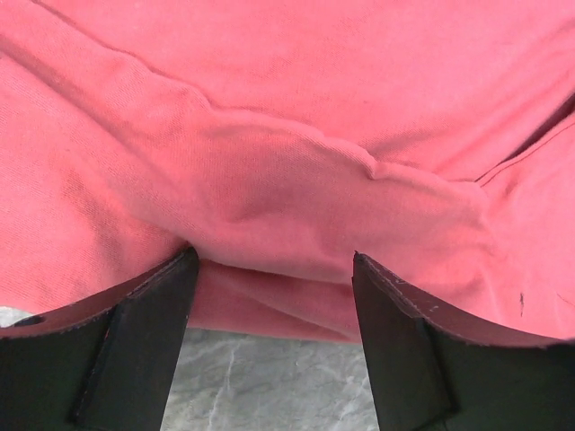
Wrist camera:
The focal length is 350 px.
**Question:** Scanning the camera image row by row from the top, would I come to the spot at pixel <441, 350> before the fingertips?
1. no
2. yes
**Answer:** 1. no

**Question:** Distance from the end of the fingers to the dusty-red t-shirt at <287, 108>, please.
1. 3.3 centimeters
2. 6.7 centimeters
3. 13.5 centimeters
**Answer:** 2. 6.7 centimeters

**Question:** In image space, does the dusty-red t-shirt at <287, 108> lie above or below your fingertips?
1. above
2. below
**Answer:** 1. above

